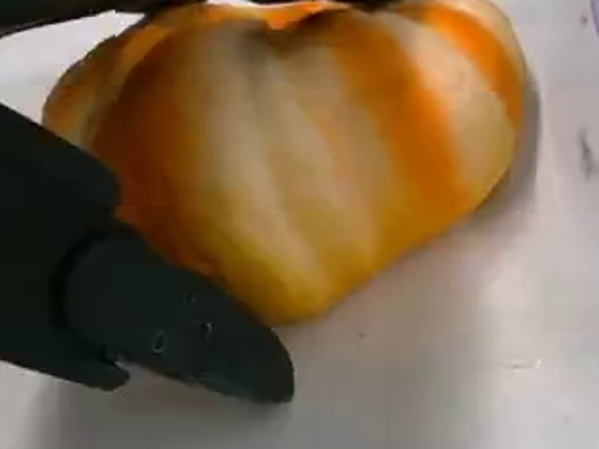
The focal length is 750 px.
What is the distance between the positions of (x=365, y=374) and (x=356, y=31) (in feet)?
0.21

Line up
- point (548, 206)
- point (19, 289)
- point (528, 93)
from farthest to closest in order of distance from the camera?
point (528, 93) → point (548, 206) → point (19, 289)

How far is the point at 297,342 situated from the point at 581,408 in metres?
0.05

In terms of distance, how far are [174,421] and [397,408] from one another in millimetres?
42

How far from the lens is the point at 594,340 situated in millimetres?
133

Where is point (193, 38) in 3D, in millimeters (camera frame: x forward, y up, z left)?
(130, 33, 19)

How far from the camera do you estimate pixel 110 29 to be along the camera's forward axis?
24.2 cm

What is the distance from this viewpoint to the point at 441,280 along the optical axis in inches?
5.87

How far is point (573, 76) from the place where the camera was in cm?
17.4

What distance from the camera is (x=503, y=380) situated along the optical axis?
0.13 m

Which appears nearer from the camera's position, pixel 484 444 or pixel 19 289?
pixel 19 289

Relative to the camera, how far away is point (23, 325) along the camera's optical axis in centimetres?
9.1

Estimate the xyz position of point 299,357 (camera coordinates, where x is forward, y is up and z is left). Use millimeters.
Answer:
(147, -25, 0)

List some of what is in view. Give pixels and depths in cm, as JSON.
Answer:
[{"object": "bread", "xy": [295, 144], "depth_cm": 12.8}]

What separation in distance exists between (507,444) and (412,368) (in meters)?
0.02

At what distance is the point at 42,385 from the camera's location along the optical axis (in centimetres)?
15.9

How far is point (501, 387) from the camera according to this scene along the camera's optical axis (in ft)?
0.43

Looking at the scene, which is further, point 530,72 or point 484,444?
point 530,72
